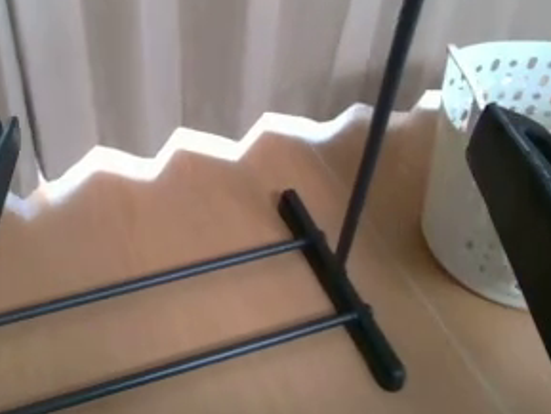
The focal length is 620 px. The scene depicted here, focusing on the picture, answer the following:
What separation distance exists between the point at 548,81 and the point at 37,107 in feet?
2.963

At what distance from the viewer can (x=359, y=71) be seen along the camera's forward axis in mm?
1345

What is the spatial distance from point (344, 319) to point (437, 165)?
29.8 centimetres

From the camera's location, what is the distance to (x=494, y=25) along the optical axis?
141.2 centimetres

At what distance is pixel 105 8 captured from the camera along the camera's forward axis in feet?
3.232

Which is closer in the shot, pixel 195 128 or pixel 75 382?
pixel 75 382

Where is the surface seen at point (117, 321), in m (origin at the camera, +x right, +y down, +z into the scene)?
(-0.259, 0.185, 1.014)

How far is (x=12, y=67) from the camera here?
36.76 inches

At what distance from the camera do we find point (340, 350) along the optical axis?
1.034 metres

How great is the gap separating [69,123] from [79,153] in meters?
0.082

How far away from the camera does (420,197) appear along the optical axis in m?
1.300

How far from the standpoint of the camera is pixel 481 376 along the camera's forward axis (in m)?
1.038

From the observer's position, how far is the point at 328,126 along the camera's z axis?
141.5cm

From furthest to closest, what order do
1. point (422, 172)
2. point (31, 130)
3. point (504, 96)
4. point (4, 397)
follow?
point (422, 172) → point (504, 96) → point (31, 130) → point (4, 397)

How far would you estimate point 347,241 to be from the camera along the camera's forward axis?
1.033m

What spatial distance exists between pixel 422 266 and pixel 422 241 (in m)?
0.059

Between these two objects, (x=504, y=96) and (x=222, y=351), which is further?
(x=504, y=96)

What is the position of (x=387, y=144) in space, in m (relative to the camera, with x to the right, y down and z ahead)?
(0.240, -0.141, 1.408)

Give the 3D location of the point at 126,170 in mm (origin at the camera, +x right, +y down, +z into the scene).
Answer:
(-303, -75, 1246)

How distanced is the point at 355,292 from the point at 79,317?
1.494 ft

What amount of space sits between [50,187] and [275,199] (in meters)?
0.441

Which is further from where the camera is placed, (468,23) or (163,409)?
(468,23)

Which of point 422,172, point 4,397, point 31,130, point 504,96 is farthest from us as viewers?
point 422,172
